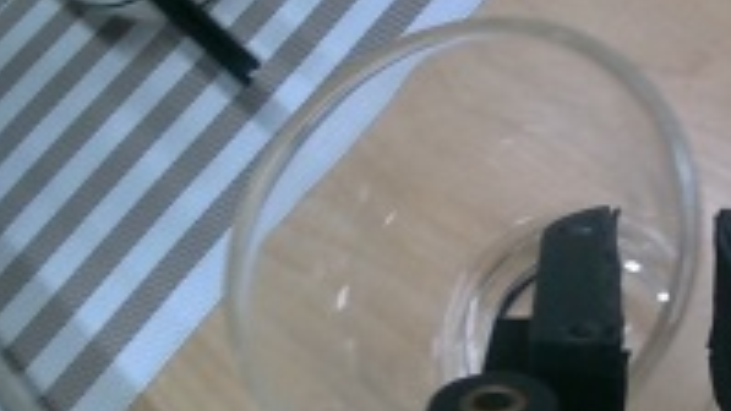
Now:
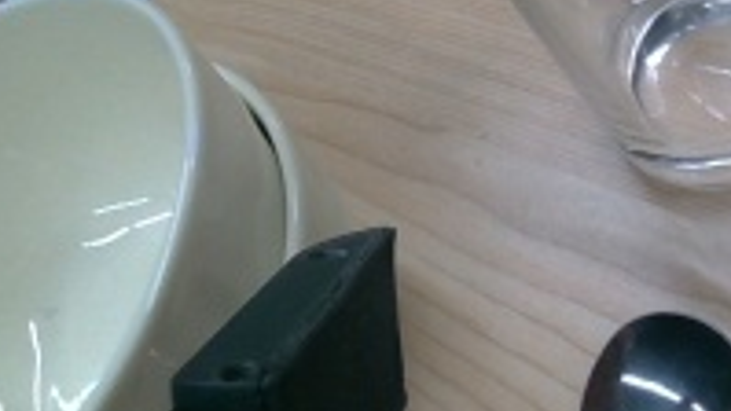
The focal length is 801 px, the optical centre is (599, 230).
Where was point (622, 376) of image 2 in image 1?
out of view
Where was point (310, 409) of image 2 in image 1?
on the gripper
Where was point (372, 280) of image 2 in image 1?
on the gripper
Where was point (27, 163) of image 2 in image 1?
out of view
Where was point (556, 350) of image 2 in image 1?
out of view
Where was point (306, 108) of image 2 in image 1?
out of view
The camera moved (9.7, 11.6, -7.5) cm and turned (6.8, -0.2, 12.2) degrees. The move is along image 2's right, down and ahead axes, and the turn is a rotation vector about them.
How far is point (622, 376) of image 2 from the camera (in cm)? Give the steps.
Match in image 1: out of view, so can't triangulate
Estimated depth ≈ 16.3 cm
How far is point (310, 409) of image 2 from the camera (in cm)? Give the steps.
Match in image 1: it moves with the camera, so can't triangulate
Estimated depth ≈ 7.3 cm
